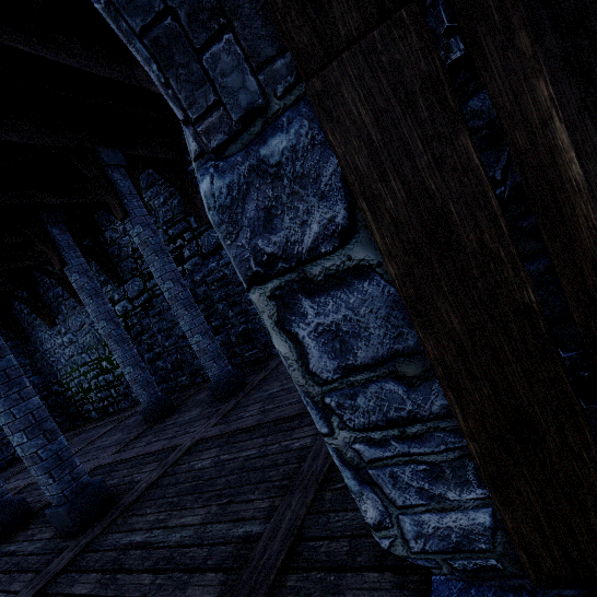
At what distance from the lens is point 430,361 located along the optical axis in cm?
133

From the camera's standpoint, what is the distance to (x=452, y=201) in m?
1.15

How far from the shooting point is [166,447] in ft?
19.7

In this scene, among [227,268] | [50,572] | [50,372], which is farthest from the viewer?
[50,372]

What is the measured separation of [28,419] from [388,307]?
5117 mm

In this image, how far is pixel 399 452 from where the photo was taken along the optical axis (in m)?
1.51

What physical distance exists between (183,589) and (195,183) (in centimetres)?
860

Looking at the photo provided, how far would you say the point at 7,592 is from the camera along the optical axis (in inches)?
155

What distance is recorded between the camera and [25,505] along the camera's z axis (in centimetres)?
604

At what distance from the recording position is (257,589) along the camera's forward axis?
218cm

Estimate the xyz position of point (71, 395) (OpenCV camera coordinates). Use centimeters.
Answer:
(-915, 395, 1467)

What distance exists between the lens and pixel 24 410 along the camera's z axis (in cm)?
455

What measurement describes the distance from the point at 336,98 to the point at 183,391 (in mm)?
10672

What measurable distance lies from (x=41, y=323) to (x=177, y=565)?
14.3 meters

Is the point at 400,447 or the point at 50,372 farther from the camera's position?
the point at 50,372

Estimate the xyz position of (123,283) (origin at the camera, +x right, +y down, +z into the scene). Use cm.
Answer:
(-557, -45, 1158)

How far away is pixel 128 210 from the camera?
715 cm

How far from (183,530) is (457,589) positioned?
2.68 meters

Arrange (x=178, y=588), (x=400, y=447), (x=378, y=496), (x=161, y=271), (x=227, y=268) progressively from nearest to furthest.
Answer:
(x=400, y=447), (x=378, y=496), (x=178, y=588), (x=161, y=271), (x=227, y=268)

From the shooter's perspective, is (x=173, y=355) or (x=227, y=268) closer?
(x=227, y=268)

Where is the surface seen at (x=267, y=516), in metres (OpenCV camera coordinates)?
(-0.26, 1.84, 2.92)

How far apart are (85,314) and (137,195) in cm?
738

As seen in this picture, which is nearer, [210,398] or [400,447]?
[400,447]
